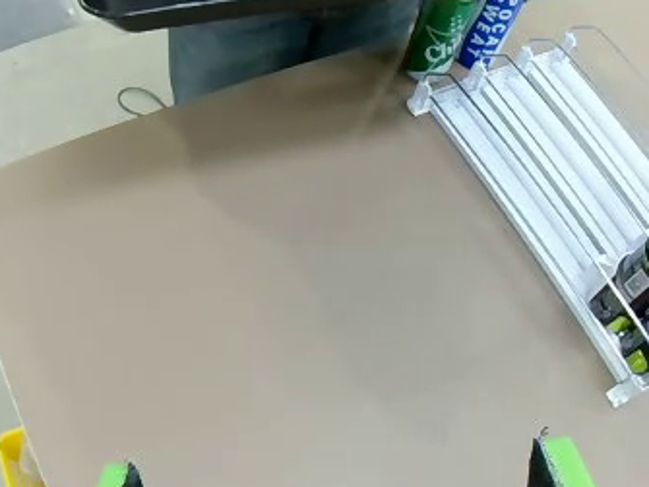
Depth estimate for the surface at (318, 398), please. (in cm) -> about 58.6 centimeters
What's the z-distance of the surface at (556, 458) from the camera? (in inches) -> about 5.0 inches
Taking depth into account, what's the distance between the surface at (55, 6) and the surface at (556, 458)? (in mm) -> about 2172 millimeters
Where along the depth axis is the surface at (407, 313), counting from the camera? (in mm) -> about 637 millimeters
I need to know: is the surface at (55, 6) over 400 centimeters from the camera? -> no
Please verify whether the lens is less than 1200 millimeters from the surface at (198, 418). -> yes
